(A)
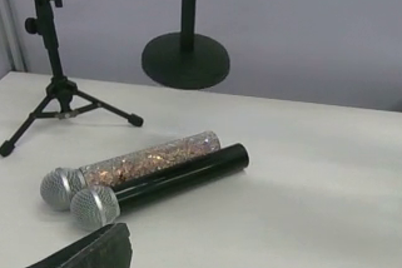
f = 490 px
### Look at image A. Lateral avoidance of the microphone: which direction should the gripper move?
right

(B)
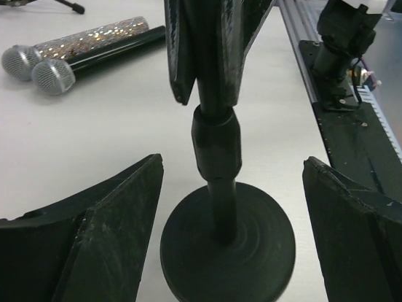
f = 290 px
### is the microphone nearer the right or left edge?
left

